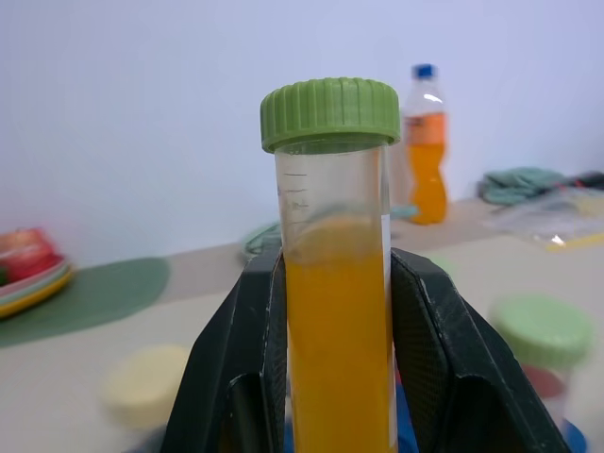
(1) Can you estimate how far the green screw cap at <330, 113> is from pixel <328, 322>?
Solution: Close to 0.047 metres.
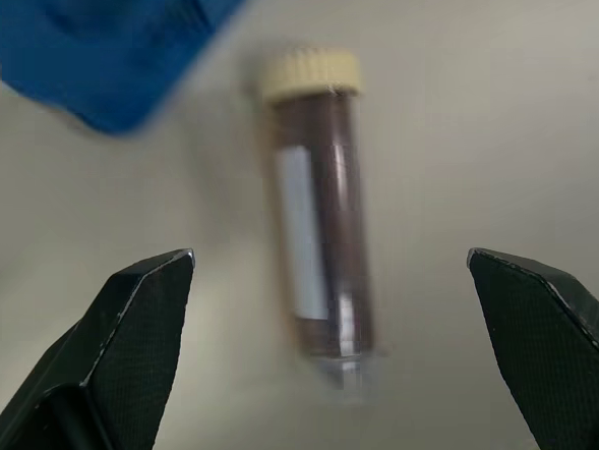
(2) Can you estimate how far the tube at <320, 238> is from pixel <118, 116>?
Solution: Close to 0.088 metres.
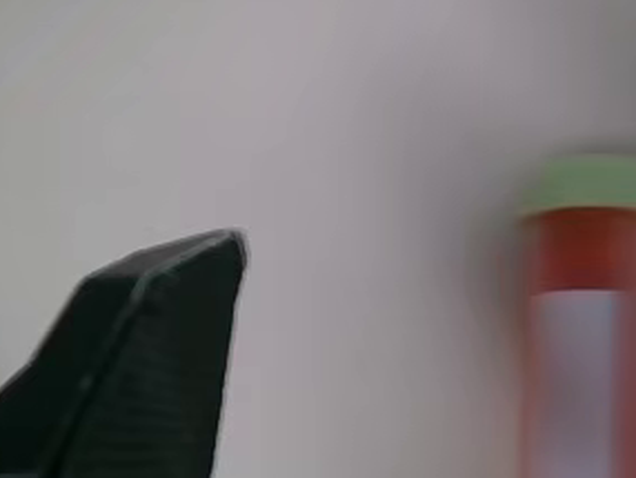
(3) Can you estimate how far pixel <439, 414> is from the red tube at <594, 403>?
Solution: Close to 0.033 metres.
